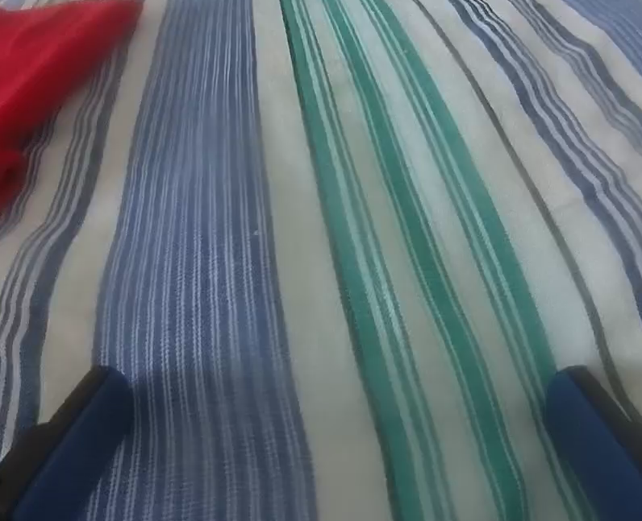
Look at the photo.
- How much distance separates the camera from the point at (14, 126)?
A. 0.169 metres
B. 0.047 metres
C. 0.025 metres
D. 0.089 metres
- A.
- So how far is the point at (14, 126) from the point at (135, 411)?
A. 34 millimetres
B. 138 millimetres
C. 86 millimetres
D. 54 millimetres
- B.
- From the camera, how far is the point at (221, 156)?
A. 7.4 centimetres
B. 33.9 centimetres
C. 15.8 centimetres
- C.
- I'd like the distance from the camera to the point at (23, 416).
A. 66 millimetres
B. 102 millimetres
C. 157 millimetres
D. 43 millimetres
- B.
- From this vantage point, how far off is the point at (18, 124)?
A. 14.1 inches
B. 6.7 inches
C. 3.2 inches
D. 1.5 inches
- B.
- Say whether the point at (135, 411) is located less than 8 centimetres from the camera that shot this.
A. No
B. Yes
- A.
